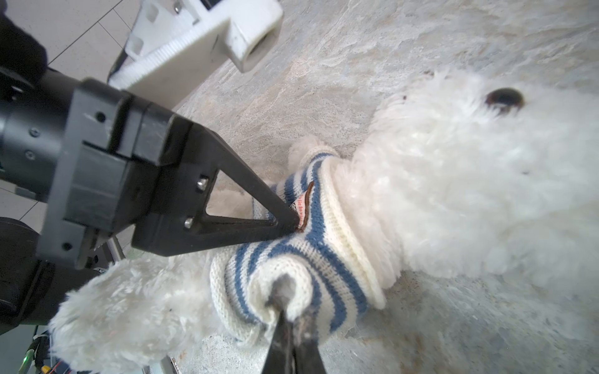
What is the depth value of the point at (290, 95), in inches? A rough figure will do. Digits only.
13
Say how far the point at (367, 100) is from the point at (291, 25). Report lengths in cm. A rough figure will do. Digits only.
31
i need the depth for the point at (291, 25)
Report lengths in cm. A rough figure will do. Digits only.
45
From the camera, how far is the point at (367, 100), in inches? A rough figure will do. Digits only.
11
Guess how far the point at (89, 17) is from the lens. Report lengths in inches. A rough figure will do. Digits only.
15
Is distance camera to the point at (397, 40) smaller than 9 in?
Nope.
